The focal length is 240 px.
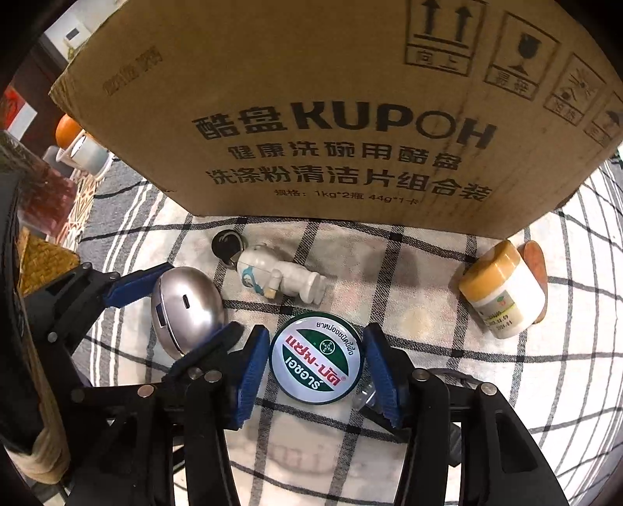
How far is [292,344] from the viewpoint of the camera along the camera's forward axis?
0.112 m

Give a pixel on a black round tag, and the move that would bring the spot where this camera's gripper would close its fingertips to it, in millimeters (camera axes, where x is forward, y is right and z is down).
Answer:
(226, 246), offset (2, -52, -49)

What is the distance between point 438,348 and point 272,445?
0.107 metres

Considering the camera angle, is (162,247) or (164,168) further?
(162,247)

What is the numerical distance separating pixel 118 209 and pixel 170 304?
0.574 feet

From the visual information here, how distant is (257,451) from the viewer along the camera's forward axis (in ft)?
0.357

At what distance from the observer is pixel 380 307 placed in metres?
0.120

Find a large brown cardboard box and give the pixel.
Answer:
(330,109)

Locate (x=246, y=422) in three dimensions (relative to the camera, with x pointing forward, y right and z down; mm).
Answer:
(115, -40, 89)

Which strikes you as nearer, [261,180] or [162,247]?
[261,180]

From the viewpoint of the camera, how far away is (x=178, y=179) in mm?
98

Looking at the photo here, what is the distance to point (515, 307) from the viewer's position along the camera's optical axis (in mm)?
82

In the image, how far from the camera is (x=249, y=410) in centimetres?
7.6

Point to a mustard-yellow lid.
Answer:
(492,268)

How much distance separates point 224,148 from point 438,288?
12.1 centimetres

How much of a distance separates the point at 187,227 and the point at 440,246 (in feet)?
0.554

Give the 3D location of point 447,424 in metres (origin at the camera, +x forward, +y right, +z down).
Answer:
(0.052, 0.039, 0.046)

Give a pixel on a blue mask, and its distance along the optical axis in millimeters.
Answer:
(250, 278), 114 millimeters

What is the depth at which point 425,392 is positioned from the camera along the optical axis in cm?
6.7

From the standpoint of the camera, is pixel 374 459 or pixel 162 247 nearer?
pixel 374 459

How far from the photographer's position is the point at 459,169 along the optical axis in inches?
2.54
